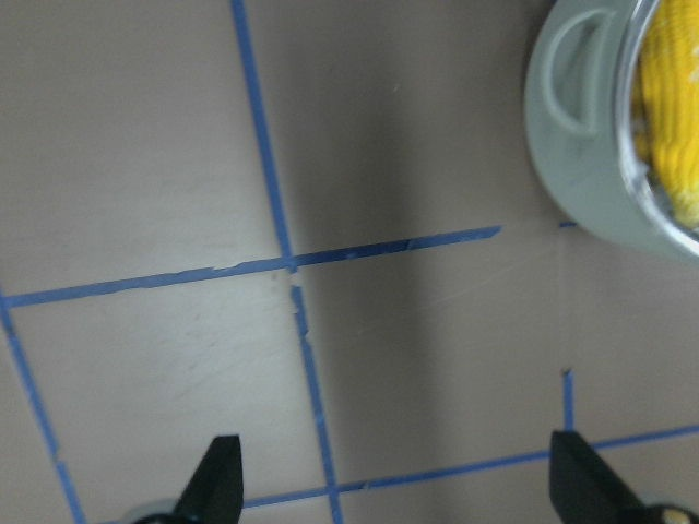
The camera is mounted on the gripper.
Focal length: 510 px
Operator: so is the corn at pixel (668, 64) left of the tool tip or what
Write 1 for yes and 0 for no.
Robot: 0
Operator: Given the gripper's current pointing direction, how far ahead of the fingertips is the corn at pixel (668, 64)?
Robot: 0.183 metres
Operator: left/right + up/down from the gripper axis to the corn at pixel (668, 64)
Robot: 0.188 metres right, 0.165 metres up
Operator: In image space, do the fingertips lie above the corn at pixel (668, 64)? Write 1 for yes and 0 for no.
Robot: 0
